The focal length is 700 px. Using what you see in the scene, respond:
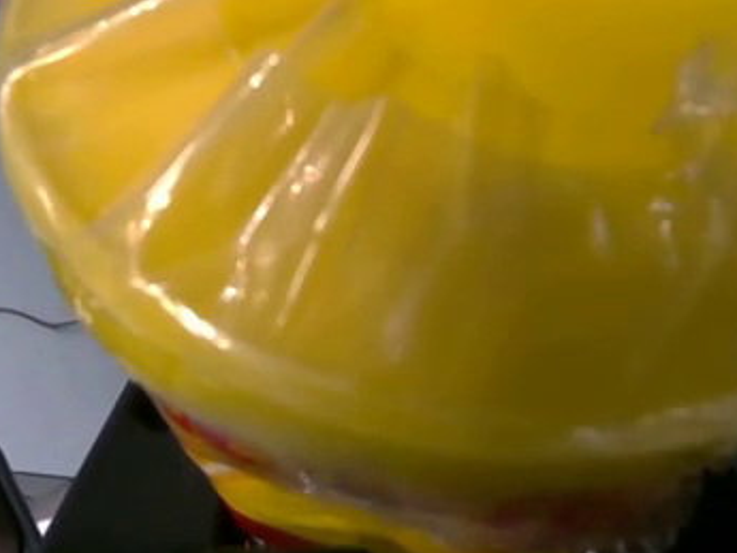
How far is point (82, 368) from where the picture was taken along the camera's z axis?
50.10 inches

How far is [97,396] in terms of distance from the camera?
4.104 feet

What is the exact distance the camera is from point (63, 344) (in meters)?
1.291

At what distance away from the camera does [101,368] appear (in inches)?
50.20
